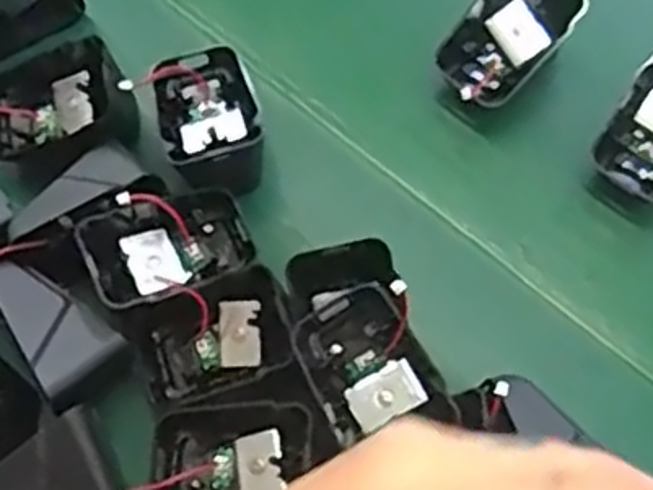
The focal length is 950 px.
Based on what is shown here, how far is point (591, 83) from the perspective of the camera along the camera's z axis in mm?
471

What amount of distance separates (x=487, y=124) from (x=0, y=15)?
246 mm

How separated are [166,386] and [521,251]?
0.557ft

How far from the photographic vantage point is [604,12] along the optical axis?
0.483 m

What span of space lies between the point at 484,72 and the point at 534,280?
0.104 meters

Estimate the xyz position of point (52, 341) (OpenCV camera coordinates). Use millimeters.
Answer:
(-109, 38, 384)

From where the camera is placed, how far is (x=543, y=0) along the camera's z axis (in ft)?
1.461

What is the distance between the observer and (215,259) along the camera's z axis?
415mm

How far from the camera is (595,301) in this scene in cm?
42.5

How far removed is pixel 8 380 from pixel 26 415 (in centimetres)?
1.6

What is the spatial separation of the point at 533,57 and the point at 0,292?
26.0cm

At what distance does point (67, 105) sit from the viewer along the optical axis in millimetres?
444

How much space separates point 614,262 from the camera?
43.5 cm

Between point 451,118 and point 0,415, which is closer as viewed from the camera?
point 0,415

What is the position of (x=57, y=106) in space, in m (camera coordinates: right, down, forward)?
(-0.124, -0.064, 0.448)

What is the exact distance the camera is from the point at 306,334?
0.377 m

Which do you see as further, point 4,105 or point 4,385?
point 4,105

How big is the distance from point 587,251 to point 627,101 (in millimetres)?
72

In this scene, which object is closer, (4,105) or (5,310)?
(5,310)

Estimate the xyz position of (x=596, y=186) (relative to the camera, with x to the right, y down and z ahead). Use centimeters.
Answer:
(12.8, -2.8, 44.5)

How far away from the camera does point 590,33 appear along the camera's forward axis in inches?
18.90
